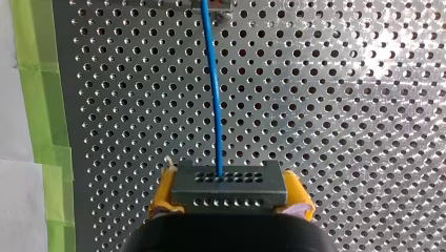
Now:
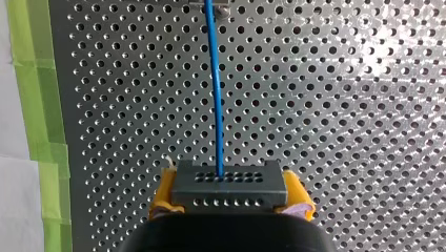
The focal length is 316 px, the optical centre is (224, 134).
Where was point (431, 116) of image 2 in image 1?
[433, 118]
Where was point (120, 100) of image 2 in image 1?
[123, 103]
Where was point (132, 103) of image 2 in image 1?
[135, 106]
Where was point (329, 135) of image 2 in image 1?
[331, 138]
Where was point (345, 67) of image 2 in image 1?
[347, 70]
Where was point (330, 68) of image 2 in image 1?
[332, 71]
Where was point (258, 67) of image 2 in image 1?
[260, 71]
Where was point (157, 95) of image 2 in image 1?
[160, 98]
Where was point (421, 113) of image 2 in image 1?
[423, 116]
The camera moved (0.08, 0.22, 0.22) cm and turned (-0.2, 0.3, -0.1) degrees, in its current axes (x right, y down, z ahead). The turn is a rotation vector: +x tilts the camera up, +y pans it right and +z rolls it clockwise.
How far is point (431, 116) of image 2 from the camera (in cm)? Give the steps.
Same point in image 1: (433, 118)
Lens distortion: small
With the camera's turn undone = (433, 118) rotated by (0.2, -0.3, 0.1) degrees = (431, 117)
Disparity in y = 117 − 116 = 1 px, too small to triangulate
Estimated depth ≈ 35.6 cm
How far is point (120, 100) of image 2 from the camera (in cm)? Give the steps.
Same point in image 1: (123, 103)
Lens distortion: small
With the camera's turn undone = (123, 103) rotated by (0.2, -0.3, 0.1) degrees = (121, 102)
Disparity in y = 102 − 100 = 2 px, too small to triangulate
Estimated depth ≈ 37.8 cm
